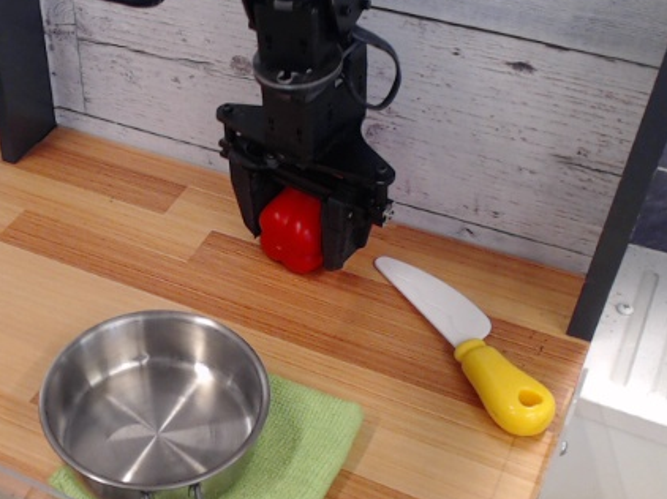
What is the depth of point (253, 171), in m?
0.49
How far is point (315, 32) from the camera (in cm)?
40.4
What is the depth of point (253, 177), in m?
0.49
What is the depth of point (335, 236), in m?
0.47
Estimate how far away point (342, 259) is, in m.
0.48
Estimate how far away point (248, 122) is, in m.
0.48
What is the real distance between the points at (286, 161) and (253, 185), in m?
0.04
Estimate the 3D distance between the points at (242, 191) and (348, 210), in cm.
6.8
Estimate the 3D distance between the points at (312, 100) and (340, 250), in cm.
8.1
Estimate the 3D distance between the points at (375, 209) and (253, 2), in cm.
11.0
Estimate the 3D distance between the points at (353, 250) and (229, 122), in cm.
9.1
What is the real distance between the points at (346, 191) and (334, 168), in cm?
1.5
